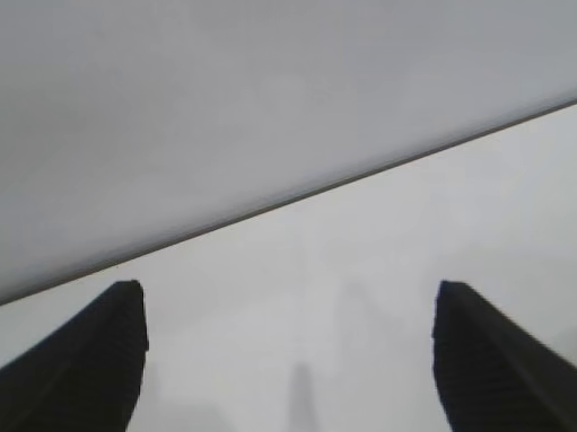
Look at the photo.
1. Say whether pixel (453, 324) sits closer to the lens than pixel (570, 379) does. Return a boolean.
False
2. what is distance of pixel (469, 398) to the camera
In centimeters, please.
10.3
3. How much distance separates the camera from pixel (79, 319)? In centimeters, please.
10.0
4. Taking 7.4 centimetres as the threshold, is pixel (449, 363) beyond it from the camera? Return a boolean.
True
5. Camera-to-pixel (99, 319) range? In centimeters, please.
10.1
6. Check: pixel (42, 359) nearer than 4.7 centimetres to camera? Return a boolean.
False
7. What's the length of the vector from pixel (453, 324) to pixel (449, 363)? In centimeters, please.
0.9
